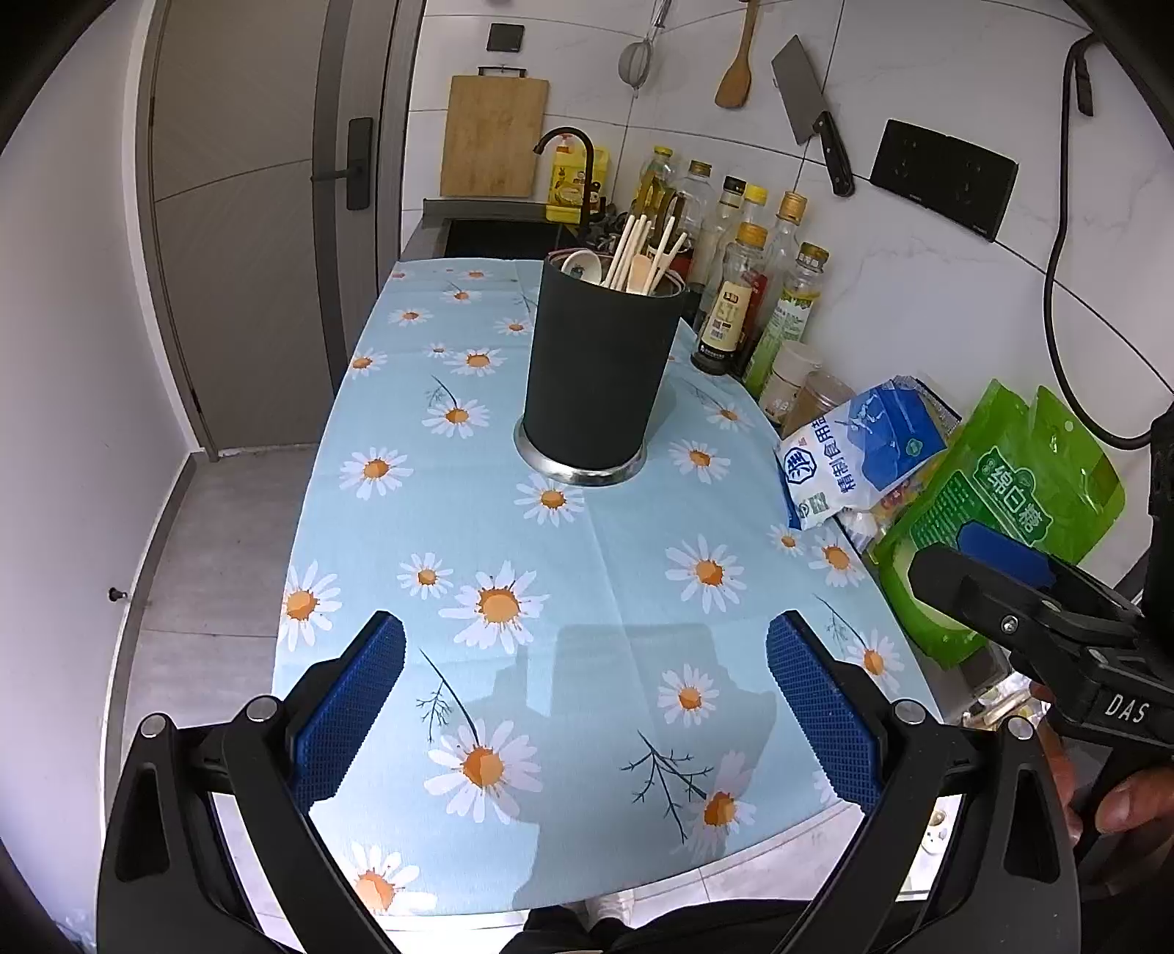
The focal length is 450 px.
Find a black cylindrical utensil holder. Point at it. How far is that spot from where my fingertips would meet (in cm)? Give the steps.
Where the fingertips would meet: pixel (589, 609), depth ≈ 13.1 cm
Black cylindrical utensil holder: pixel (601, 343), depth ≈ 29.2 cm
Ahead = object depth - fingertip depth = 29.2 - 13.1 = 16.1 cm
Right of the fingertips ≈ 0.8 cm
Down from the fingertips ≈ -13.3 cm
Straight-line distance = sqrt(ahead^2 + right^2 + down^2) = sqrt(16.1^2 + 0.8^2 + (-13.3)^2) = 20.9 cm
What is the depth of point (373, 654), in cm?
9.0
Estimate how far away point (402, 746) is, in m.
0.204
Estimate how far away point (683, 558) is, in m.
0.336
